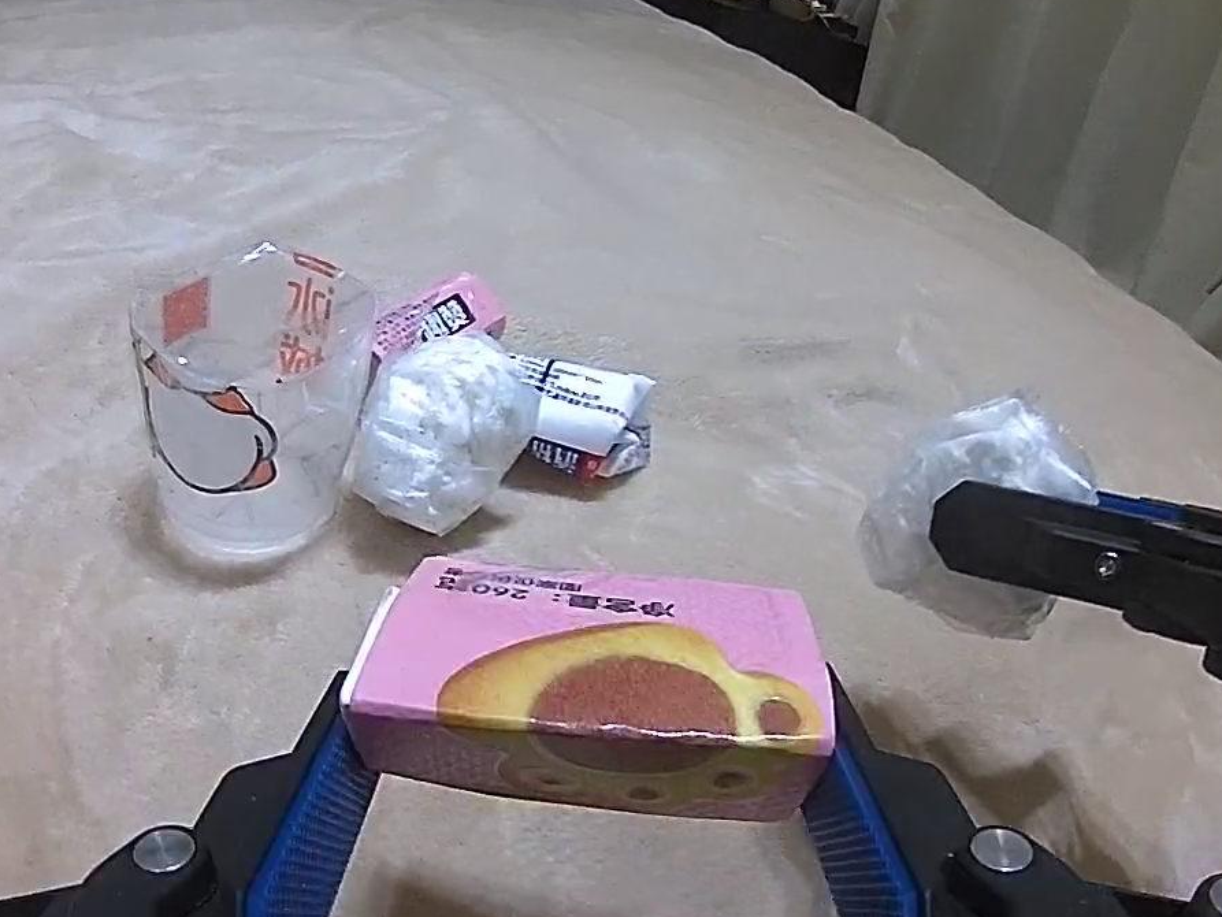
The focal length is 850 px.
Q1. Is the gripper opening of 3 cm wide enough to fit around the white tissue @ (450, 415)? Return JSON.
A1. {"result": false}

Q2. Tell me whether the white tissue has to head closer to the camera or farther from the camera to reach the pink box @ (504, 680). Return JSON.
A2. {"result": "closer"}

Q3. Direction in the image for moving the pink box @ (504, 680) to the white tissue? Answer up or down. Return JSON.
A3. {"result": "up"}

